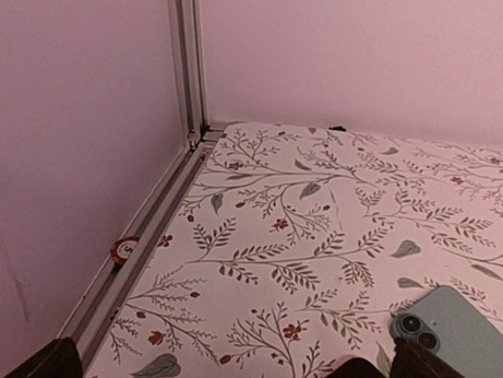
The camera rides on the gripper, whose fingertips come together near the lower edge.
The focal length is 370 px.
Side offset from my fingertips to the phone at (443,322)? (in inches)
right 6.2 in
In the direction the gripper is pointing, how far off is the phone at (443,322)? (in inches)
4.1 in
